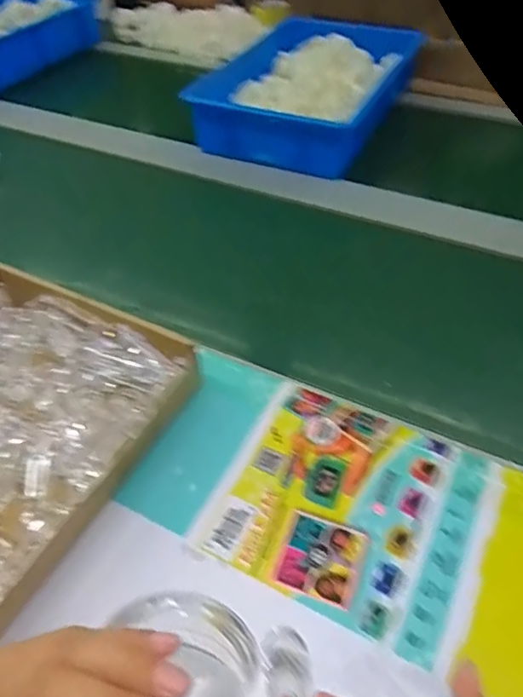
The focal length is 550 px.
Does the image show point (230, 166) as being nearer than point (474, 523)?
No

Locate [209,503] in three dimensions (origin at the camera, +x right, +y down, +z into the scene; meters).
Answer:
(-0.044, 0.129, 0.455)

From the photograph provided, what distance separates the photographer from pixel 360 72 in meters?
0.92

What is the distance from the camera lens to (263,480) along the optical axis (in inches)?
18.44

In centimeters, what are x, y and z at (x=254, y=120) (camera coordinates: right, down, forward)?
(-1.0, -33.0, 78.9)

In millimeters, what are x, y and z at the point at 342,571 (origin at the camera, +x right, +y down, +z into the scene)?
(62, 171, 418)

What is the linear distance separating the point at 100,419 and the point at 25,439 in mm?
68

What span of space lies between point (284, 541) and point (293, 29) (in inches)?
38.77

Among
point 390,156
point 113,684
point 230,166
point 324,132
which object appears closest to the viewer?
point 113,684

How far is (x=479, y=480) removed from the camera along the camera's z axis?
1.522 feet

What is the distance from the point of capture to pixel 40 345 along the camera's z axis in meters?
0.55

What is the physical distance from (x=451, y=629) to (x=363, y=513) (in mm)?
102

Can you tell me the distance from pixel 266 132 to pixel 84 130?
1.211ft

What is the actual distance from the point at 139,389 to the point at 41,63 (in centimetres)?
105.1

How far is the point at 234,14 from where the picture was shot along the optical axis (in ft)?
4.14

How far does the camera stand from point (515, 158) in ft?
3.70

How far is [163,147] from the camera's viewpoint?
0.93m

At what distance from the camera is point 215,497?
1.504 ft

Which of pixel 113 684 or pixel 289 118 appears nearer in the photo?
pixel 113 684

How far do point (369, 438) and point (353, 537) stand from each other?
9.2 cm

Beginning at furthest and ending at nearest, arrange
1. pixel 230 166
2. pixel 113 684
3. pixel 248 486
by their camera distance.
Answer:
1. pixel 230 166
2. pixel 248 486
3. pixel 113 684

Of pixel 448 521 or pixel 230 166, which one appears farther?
pixel 230 166

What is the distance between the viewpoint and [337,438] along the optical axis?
491 mm
